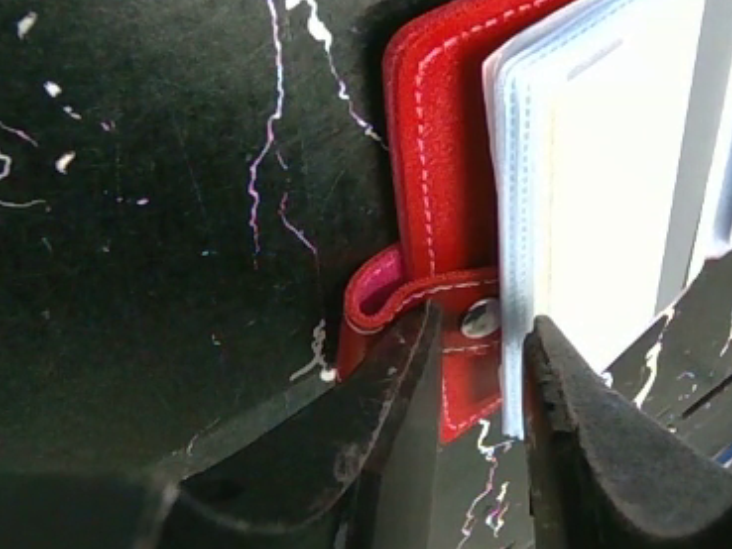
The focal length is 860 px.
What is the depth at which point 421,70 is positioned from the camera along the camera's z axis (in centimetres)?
11.1

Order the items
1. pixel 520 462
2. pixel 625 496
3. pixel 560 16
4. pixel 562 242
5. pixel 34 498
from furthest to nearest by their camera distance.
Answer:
1. pixel 520 462
2. pixel 562 242
3. pixel 560 16
4. pixel 625 496
5. pixel 34 498

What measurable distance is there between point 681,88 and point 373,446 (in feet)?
0.281

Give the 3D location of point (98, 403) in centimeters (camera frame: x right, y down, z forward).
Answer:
(-3.6, 1.7, 12.5)

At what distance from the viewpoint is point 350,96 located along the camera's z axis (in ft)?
0.378

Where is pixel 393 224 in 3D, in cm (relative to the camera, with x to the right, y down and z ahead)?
(0.5, -0.8, 13.7)

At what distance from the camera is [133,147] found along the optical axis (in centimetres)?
10.2

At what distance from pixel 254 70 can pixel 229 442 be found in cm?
6.8

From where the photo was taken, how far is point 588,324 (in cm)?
16.7

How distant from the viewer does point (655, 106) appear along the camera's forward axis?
0.441 feet

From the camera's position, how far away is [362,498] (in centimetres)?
7.8

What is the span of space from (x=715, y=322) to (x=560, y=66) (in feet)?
0.552

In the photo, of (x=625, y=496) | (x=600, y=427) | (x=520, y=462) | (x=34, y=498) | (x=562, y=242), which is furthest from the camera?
(x=520, y=462)

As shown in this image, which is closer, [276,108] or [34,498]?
[34,498]

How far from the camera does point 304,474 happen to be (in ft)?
0.264

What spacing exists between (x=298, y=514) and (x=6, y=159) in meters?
0.052

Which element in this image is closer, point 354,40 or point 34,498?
point 34,498

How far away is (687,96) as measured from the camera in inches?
5.52

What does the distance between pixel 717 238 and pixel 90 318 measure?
0.136 meters

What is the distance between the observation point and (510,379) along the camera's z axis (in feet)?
0.526

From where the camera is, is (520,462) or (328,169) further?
(520,462)

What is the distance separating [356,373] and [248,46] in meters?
0.043

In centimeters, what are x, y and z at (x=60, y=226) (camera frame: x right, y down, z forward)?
(-3.4, -0.6, 10.4)
